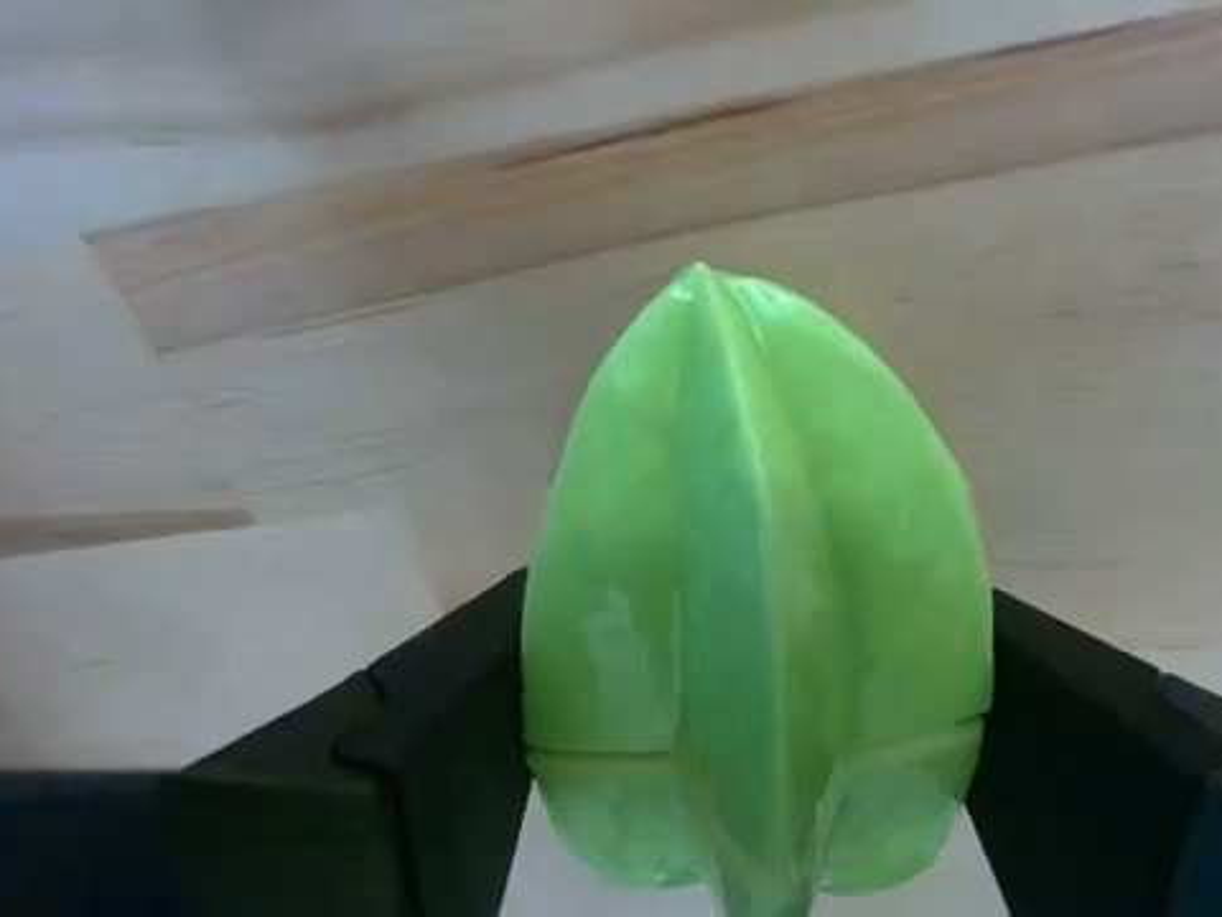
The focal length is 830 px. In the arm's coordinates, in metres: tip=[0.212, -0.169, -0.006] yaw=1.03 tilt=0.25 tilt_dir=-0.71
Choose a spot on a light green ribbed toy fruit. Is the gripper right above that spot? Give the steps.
Light green ribbed toy fruit: at (757, 612)
Spot straight below the gripper: (751, 609)
Error right in the picture ≈ -0.001 m
Error up in the picture ≈ 0.024 m
Picture right, in the arm's axes = (cos(yaw), sin(yaw)) = (cos(1.03), sin(1.03)) = (0.515, 0.857)
Picture up, in the arm's axes = (-sin(yaw), cos(yaw)) = (-0.857, 0.515)
Move = error right · picture right + error up · picture up = -0.001 · (0.515, 0.857) + 0.024 · (-0.857, 0.515) = (-0.021, 0.012) m
Target = tip + move = (0.212, -0.169) + (-0.021, 0.012) = (0.191, -0.157) m
Distance to move = √((-0.021)² + 0.012²) = 0.024 m
Lined up (within 0.02 m)? 0.024 ≥ 0.02, so no
